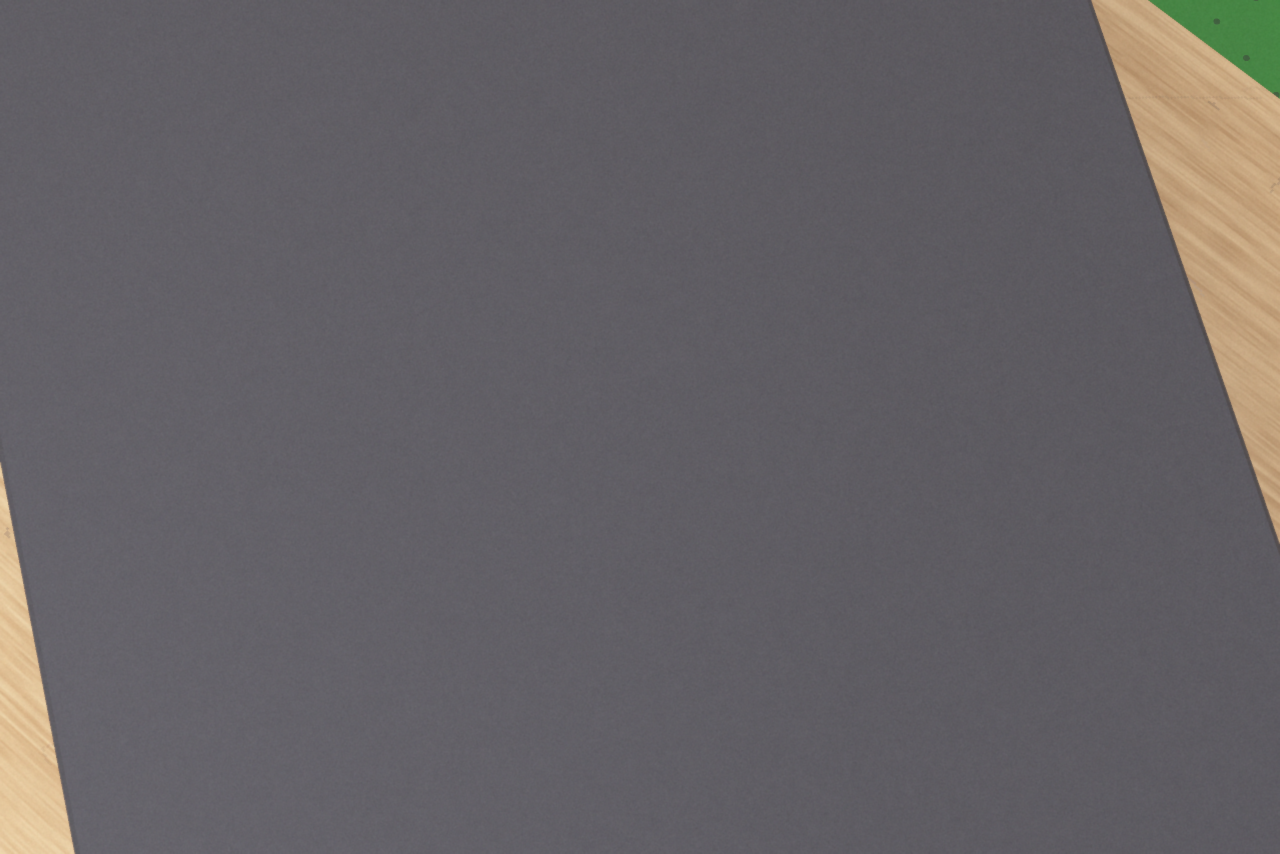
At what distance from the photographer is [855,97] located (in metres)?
0.425

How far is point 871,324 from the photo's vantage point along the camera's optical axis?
41.3cm

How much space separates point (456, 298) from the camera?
41.4cm

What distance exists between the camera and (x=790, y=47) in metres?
0.428

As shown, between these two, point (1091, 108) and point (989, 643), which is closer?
point (989, 643)

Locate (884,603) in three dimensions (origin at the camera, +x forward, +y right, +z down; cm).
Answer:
(39.8, 3.2, 2.3)

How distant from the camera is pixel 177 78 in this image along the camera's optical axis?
42.5 centimetres

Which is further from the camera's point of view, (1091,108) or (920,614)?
(1091,108)

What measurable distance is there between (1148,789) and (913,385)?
62 millimetres

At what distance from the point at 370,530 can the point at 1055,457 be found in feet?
0.297

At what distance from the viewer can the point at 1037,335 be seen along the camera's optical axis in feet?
1.353

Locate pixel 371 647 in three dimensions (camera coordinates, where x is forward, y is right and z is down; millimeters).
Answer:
(396, -35, 28)

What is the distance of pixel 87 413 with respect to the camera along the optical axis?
16.03 inches

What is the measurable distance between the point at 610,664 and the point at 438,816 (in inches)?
1.16

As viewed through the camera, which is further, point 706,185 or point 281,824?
point 706,185

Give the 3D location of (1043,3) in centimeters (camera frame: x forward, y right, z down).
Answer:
(43.1, 5.6, -5.9)

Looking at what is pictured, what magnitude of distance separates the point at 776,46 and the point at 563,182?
36 mm

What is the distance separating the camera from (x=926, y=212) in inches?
16.49

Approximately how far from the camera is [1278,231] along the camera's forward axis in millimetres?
491

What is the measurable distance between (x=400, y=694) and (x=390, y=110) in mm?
84
